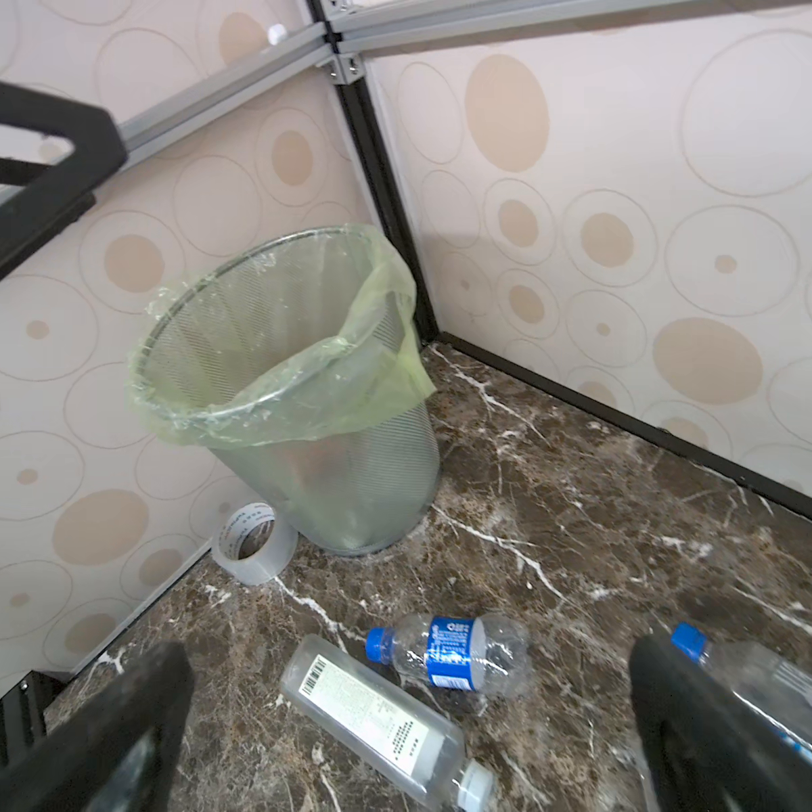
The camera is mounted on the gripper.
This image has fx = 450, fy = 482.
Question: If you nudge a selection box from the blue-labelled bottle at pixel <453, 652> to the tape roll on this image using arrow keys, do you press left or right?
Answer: Left

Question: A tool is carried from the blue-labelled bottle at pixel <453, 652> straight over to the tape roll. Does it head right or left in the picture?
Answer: Left

